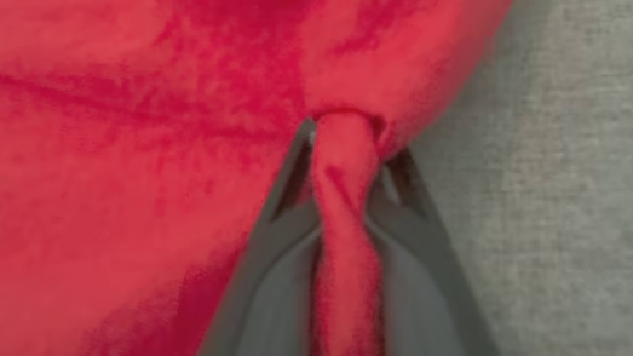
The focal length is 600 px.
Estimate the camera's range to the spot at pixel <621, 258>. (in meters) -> 0.095 meters
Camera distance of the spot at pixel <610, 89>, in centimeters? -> 10.6 centimeters
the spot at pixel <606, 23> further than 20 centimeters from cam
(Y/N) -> N
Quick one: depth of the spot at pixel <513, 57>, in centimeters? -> 11.7 centimeters
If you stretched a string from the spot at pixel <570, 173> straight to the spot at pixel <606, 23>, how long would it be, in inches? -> 1.3 inches
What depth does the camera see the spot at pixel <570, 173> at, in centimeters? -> 10.3 centimeters
